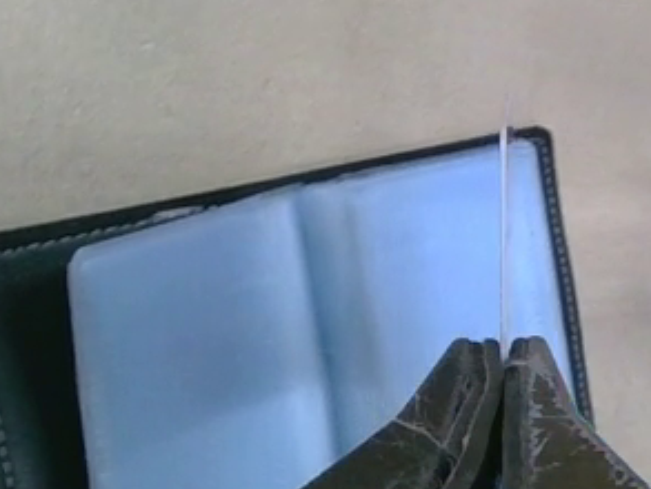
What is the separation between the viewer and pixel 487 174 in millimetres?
251

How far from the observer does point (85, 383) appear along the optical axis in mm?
192

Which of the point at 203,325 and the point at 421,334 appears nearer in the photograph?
the point at 203,325

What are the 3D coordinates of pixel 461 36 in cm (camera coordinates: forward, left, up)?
(25.5, -3.7, 5.6)

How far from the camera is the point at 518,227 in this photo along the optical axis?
10.08 inches

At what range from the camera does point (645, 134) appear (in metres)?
0.298

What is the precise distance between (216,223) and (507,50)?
104 millimetres

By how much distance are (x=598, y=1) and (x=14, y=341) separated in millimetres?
189

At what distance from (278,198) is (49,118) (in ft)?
0.159

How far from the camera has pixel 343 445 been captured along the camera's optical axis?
22.9 centimetres

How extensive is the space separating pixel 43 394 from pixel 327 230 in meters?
0.067

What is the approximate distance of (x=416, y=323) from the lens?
239mm

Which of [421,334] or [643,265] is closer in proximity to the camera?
[421,334]

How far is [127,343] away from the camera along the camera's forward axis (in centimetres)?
19.5

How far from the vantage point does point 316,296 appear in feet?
0.738

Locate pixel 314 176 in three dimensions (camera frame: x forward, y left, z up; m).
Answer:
(0.232, 0.002, 0.016)

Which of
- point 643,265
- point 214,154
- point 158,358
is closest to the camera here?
point 158,358

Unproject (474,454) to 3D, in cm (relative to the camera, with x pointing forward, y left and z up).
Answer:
(9.6, -1.5, -2.1)

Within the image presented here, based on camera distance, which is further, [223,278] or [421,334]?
[421,334]

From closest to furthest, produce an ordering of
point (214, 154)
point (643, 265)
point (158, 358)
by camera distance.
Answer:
point (158, 358) < point (214, 154) < point (643, 265)

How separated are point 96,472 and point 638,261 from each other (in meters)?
0.179

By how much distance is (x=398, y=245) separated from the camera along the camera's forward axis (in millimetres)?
235
